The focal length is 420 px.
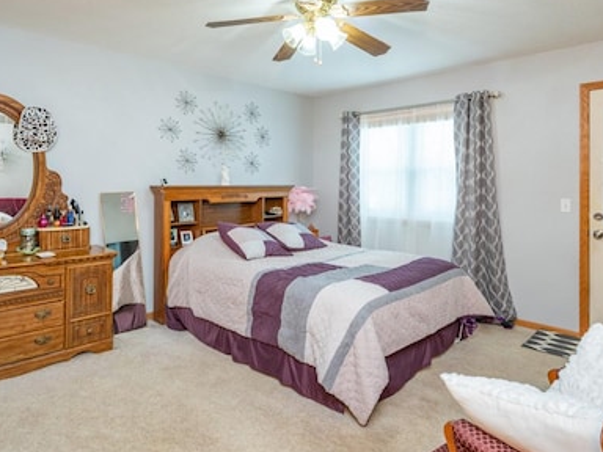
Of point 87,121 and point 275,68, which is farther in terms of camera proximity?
point 275,68

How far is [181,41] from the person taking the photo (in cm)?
332

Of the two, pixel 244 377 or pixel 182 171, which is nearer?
pixel 244 377

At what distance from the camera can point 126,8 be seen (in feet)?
8.69

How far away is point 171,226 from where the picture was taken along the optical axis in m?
4.11

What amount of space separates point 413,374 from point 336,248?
147 cm

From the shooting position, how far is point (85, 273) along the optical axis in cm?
311

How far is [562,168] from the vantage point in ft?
12.7

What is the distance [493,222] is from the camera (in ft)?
13.7

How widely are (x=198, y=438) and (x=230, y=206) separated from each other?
110 inches

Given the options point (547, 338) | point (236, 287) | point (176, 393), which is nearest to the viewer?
point (176, 393)

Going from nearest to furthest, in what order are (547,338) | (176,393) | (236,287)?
(176,393) → (236,287) → (547,338)

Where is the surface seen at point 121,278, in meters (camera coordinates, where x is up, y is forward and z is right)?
(-0.46, 3.73, -1.63)

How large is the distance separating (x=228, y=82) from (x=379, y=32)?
6.58 ft

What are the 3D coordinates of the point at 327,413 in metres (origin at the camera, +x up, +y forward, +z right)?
(-1.07, 2.57, 0.13)

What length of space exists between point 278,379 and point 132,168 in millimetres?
2323

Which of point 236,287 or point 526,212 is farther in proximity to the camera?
point 526,212

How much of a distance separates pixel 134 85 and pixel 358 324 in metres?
2.97

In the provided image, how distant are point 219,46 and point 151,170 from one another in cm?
138

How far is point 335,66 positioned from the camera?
4126 millimetres

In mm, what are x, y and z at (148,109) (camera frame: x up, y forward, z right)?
(1146, 3908, -1503)

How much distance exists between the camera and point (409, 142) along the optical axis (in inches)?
186

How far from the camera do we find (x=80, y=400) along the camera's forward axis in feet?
8.34
